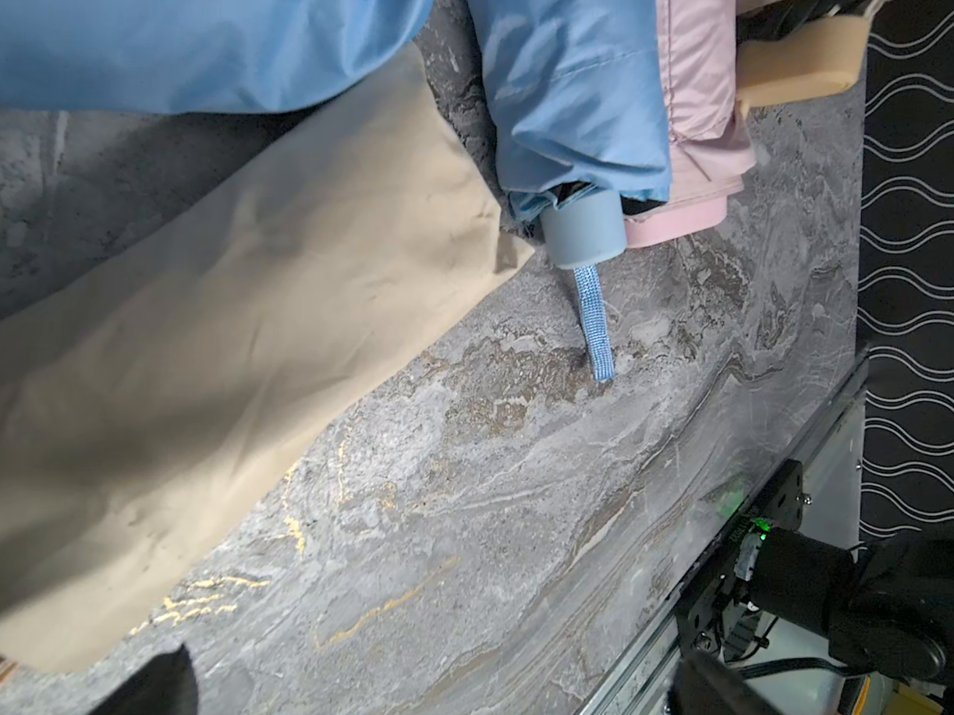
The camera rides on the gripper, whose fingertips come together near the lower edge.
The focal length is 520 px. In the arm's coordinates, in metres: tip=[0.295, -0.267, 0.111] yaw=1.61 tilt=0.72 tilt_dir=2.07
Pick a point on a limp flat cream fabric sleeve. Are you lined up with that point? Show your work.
Limp flat cream fabric sleeve: pixel (186, 401)
Spot straight below the gripper: (250, 512)
Offset right in the picture: about -0.026 m
Offset up in the picture: about 0.045 m
Picture right, in the arm's axes = (cos(yaw), sin(yaw)) = (cos(1.61), sin(1.61)) = (-0.039, 0.999)
Picture up, in the arm's axes = (-sin(yaw), cos(yaw)) = (-0.999, -0.039)
Move = offset right * picture right + offset up * picture up = -0.026 * (-0.039, 0.999) + 0.045 * (-0.999, -0.039) = (-0.044, -0.028) m
New position = tip + move = (0.295, -0.267) + (-0.044, -0.028) = (0.251, -0.295) m
Distance to move = sqrt((-0.044)^2 + (-0.028)^2) = 0.052 m
Lined up (within 0.02 m)? 0.052 >= 0.02, so no
